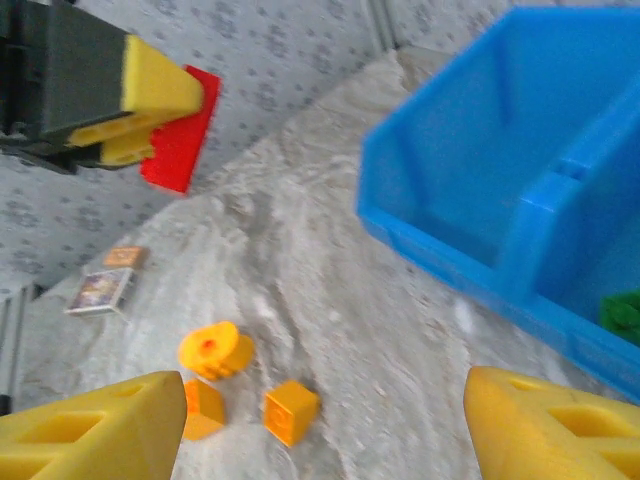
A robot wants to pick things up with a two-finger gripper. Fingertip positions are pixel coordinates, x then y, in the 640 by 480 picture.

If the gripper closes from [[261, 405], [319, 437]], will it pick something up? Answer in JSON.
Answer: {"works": true}

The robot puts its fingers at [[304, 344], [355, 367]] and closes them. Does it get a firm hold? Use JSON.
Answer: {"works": false, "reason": "misses"}

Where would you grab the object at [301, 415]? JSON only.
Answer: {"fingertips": [[263, 394], [326, 434]]}

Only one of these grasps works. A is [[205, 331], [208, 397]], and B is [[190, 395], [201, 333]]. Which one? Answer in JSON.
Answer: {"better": "B", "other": "blocked"}

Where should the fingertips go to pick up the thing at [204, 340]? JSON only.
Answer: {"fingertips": [[190, 384], [250, 325]]}

